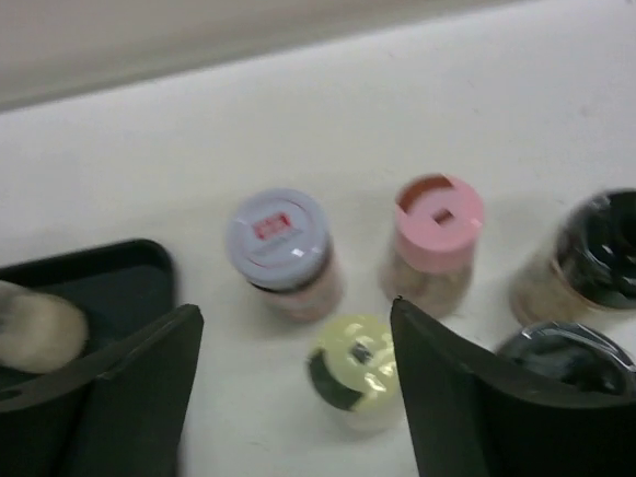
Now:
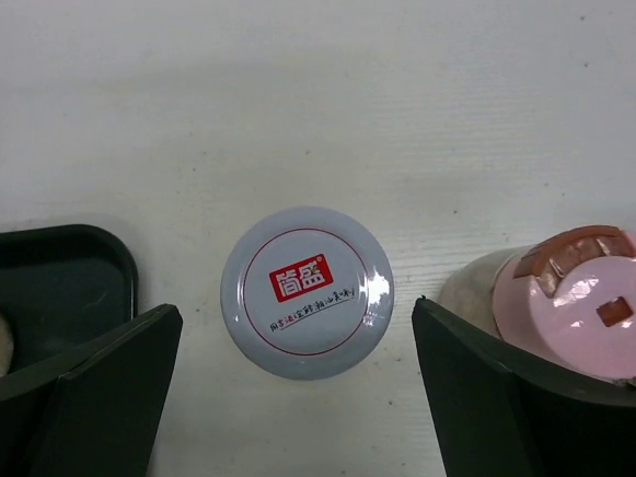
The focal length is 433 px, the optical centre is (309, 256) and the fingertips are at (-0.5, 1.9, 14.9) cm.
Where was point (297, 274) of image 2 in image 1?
[268, 223]
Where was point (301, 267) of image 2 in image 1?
[271, 219]
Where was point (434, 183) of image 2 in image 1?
[378, 194]
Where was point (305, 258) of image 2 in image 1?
[273, 214]
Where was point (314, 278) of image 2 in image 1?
[279, 225]
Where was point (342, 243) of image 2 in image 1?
[295, 205]
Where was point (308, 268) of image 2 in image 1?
[275, 219]
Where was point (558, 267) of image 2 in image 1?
[411, 198]
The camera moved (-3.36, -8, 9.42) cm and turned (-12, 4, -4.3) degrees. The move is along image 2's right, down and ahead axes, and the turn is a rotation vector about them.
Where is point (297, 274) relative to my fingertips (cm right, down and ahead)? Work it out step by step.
Same point in image 1: (268, 223)
Lens distortion: small
Corrected for the turn = (268, 223) rotated by (12, -4, 4.3) degrees = (241, 124)
Shift in y = 124 - 274 = -150 px
Pixels from centre = 124 - 256 = -132 px
Depth = (focal length · move down - pixels from centre · move ahead) / shift = (433 · (-8) - (-132) · 9.42) / (-150) = (-3464 - (-1243.44)) / (-150) = -2220.56 / (-150) = 14.8 cm
Right of the camera = (x - centre x) · depth / focal length = (297 - 309) · 14.8 / 433 = -0.4 cm
Down from the camera = (y - centre y) · depth / focal length = (274 - 256) · 14.8 / 433 = 0.6 cm
From the fingertips = (right, down, depth) - fingertips = (-0.4, 0.6, 14.8) - (-0.5, 1.9, 14.9) = (0.1, -1.3, -0.1) cm
Is that point where the fingertips would close? maybe
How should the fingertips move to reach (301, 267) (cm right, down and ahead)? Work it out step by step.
Same point in image 1: (271, 219)
Lens distortion: small
Corrected for the turn = (271, 219) rotated by (12, -4, 4.3) degrees = (245, 120)
Shift in y = 120 - 267 = -147 px
Pixels from centre = 120 - 256 = -136 px
Depth = (focal length · move down - pixels from centre · move ahead) / shift = (433 · (-8) - (-136) · 9.42) / (-147) = (-3464 - (-1281.12)) / (-147) = -2182.88 / (-147) = 14.8 cm
Right of the camera = (x - centre x) · depth / focal length = (301 - 309) · 14.8 / 433 = -0.3 cm
Down from the camera = (y - centre y) · depth / focal length = (267 - 256) · 14.8 / 433 = 0.4 cm
From the fingertips = (right, down, depth) - fingertips = (-0.3, 0.4, 14.8) - (-0.5, 1.9, 14.9) = (0.2, -1.5, -0.1) cm
Is that point where the fingertips would close? maybe
